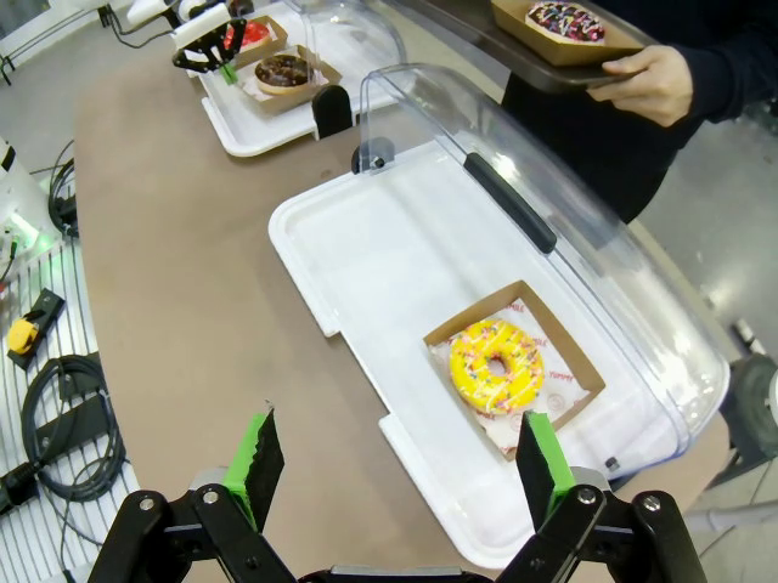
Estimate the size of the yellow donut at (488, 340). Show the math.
Real span ≈ 9.1 cm
Opposite edges: (476, 323), (515, 409)
Span in pixels = sqrt((515 - 476)^2 + (409 - 323)^2) = 94 px
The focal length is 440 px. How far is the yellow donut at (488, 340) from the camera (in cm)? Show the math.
Distance = focal length * real span / span in pixels = 440 * 9.1 / 94 = 42.6 cm
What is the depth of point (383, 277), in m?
0.481
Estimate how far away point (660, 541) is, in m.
0.070
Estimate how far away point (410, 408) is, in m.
0.415
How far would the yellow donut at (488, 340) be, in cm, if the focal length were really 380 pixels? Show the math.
Distance = focal length * real span / span in pixels = 380 * 9.1 / 94 = 36.8 cm
